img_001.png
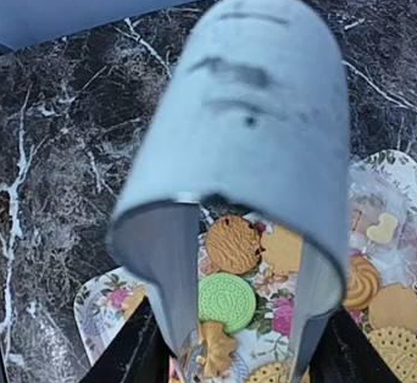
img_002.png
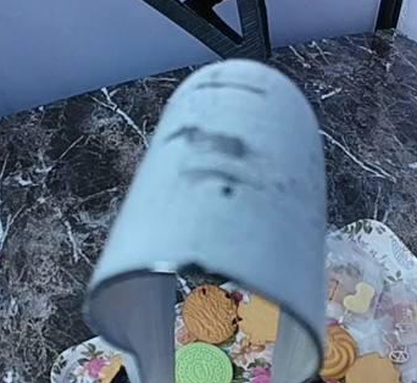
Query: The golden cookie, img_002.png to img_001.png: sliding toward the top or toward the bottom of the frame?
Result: toward the top
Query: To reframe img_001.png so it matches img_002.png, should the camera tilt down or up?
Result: up
